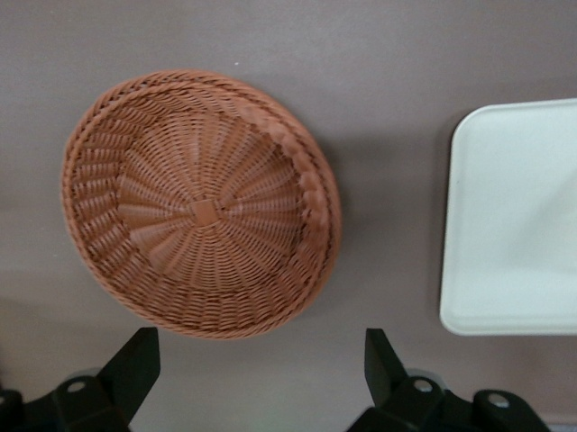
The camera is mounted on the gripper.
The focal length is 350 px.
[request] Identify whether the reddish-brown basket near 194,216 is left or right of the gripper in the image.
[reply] The answer is left.
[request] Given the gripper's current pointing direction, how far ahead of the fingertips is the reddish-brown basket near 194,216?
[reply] Around 0.242 m forward.
